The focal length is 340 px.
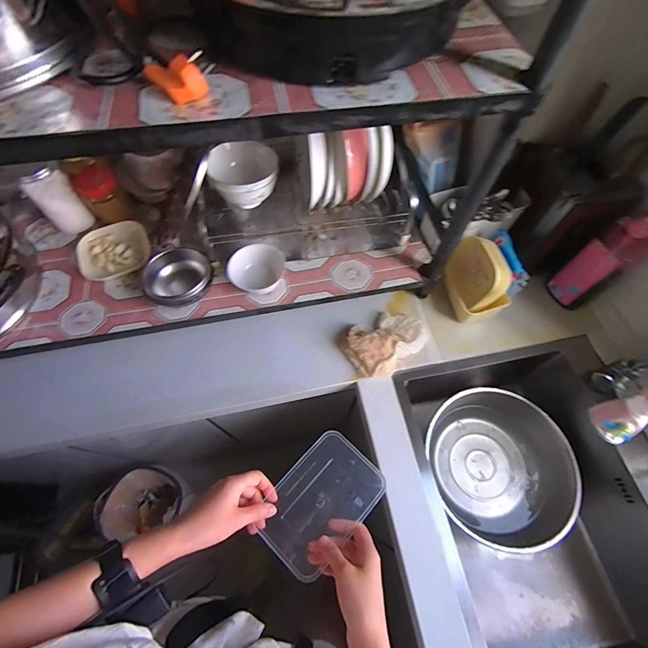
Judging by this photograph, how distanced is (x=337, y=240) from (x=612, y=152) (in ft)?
1.686

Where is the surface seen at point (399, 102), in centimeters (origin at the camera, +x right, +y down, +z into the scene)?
(8.0, -23.6, 36.6)

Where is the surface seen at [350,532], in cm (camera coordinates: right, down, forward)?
(3.6, 28.1, 46.4)

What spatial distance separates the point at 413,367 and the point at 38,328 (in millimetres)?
735

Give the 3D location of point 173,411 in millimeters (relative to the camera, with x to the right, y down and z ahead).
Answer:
(-300, 176, 688)

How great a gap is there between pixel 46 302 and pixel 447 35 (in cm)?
78.8

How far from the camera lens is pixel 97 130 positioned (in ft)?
1.096

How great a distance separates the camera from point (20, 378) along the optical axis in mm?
764

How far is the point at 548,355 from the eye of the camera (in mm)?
764

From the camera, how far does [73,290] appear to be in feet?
2.225

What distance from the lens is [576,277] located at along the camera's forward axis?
731 mm

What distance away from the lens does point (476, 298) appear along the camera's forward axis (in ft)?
2.320

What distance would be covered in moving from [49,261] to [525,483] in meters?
1.146

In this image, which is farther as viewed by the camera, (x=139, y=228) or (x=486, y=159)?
(x=139, y=228)

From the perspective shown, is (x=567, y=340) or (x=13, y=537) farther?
(x=13, y=537)

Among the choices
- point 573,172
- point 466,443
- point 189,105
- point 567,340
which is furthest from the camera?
point 466,443

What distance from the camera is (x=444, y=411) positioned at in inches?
30.99

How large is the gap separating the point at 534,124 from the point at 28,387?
1207 mm

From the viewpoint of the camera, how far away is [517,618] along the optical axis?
0.729 meters

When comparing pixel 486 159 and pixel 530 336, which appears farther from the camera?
pixel 530 336

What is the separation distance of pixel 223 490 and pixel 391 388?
0.377 meters

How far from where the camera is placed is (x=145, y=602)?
37.2cm

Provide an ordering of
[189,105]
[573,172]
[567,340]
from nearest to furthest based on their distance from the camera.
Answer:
[189,105] → [573,172] → [567,340]
